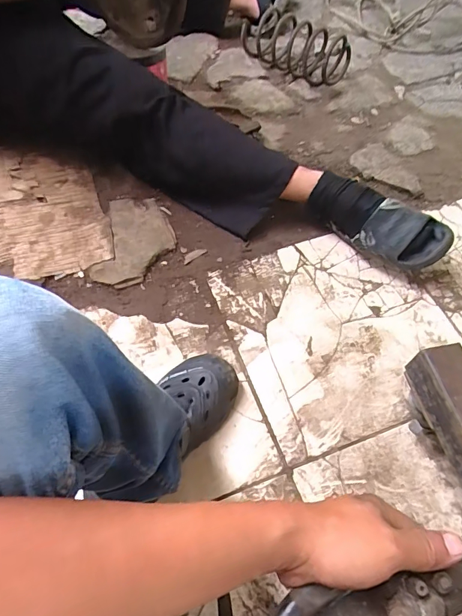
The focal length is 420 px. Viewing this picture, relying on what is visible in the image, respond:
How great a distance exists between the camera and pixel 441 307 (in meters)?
0.801

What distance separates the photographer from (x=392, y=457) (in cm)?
65.6

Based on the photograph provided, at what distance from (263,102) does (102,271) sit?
0.624 meters

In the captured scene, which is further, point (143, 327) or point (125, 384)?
point (143, 327)

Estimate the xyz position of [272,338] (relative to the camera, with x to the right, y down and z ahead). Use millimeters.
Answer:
(75, 55, 759)

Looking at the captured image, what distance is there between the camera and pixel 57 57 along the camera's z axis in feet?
2.518

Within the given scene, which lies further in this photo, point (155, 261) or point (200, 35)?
point (200, 35)

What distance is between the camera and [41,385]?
9.29 inches

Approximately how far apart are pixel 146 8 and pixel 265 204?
0.494m

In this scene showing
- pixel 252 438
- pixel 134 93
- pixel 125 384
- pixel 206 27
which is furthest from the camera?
pixel 206 27

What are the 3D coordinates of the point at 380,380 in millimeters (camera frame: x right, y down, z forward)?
(255, 124, 721)

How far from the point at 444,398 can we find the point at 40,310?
1.630 ft

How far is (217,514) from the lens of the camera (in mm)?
274

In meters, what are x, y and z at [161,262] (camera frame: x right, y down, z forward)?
(-0.138, -0.090, 0.835)

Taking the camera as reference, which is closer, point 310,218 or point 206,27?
point 310,218

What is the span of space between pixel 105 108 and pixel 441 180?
0.731 metres

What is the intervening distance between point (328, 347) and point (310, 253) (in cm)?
21.5

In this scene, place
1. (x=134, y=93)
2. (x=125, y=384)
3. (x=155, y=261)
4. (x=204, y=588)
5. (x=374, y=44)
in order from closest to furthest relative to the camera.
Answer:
(x=204, y=588), (x=125, y=384), (x=134, y=93), (x=155, y=261), (x=374, y=44)

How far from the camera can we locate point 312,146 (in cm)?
101.2

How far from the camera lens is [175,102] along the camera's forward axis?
2.637ft

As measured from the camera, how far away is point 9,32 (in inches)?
27.53

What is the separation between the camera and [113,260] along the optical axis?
808mm

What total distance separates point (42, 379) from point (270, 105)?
1038 mm
